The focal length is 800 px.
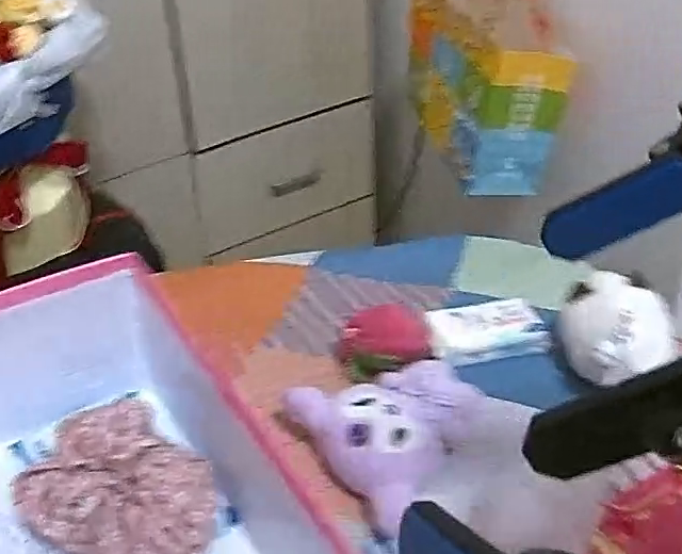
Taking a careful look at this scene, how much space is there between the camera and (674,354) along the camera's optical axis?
1.639 feet

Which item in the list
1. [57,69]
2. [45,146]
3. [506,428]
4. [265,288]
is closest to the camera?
[506,428]

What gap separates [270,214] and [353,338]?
2.781ft

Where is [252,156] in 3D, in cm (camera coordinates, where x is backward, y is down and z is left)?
(-126.0, -19.4, 13.9)

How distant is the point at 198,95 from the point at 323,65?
227mm

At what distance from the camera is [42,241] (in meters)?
0.866

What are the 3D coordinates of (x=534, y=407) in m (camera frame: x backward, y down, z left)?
(-0.507, 0.083, -0.128)

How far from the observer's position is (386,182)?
1462mm

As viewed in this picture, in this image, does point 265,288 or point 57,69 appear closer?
point 265,288

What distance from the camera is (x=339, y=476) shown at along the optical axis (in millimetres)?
434

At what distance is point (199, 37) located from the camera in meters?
1.108

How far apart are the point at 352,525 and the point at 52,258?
60.0 centimetres

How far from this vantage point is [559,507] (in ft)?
1.353

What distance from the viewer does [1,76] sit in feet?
2.264

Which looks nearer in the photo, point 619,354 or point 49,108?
point 619,354

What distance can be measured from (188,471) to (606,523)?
0.239m

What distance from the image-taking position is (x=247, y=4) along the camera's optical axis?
3.713ft

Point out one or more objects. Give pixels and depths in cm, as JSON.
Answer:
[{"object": "pink box", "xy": [292, 479], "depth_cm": 31.8}, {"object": "pink patterned soft cloth", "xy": [116, 508], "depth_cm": 35.5}, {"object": "purple plush toy", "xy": [382, 427], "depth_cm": 43.8}, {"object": "white plush", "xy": [613, 321], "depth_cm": 49.1}]
